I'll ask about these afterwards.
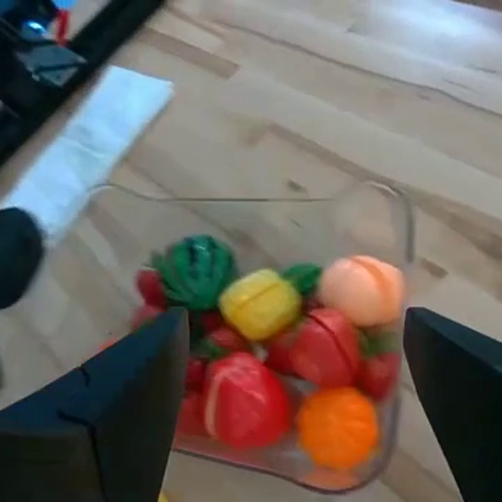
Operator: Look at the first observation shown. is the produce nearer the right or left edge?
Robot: right
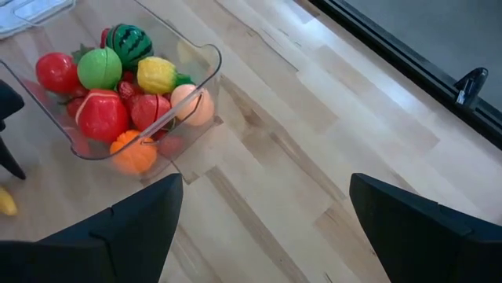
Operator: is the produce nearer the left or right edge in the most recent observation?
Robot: left
